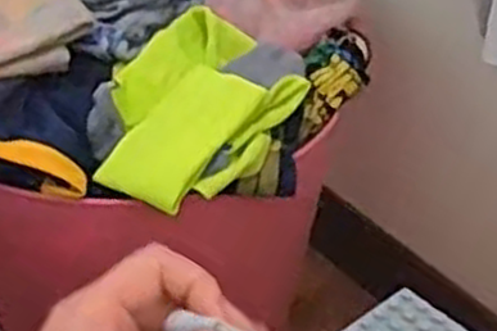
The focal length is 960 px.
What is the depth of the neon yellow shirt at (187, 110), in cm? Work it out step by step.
Edges: (238, 28), (133, 198)
True size ≈ 16.9 cm
Apparent size = √((238 - 133)² + (198 - 28)²) = 200 px
Distance = focal length · true size / apparent size = 960 · 16.9 / 200 = 81.1 cm
